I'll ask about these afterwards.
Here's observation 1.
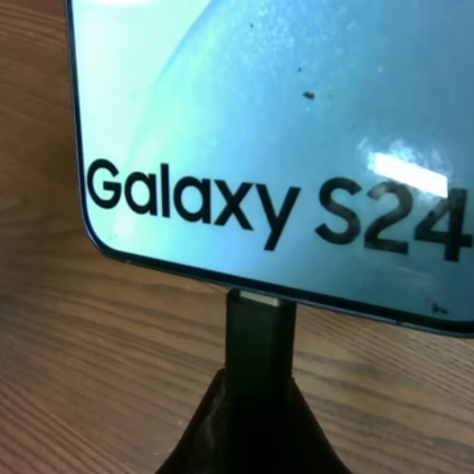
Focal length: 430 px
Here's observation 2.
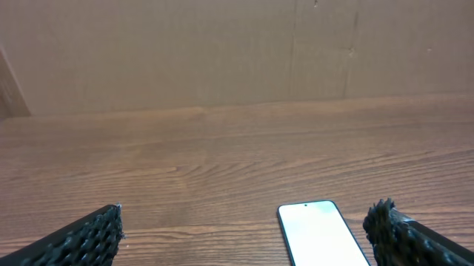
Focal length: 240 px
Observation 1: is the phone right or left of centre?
right

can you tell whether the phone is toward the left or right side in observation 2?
right

